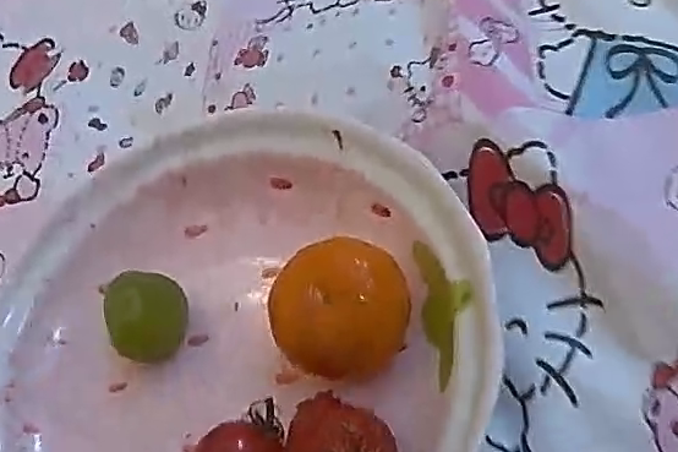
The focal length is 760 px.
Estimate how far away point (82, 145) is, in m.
0.33
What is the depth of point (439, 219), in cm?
23.3
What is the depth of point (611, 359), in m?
0.20
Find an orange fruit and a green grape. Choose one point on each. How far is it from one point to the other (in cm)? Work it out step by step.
Orange fruit: pixel (340, 297), depth ≈ 22.1 cm
Green grape: pixel (143, 301), depth ≈ 26.2 cm
Gap in the image plane ≈ 6.5 cm
Depth gap = 26.2 − 22.1 = 4.1 cm
Total distance = √(gap in the image plane² + depth gap²) = √(6.5² + 4.1²) = 7.7 cm
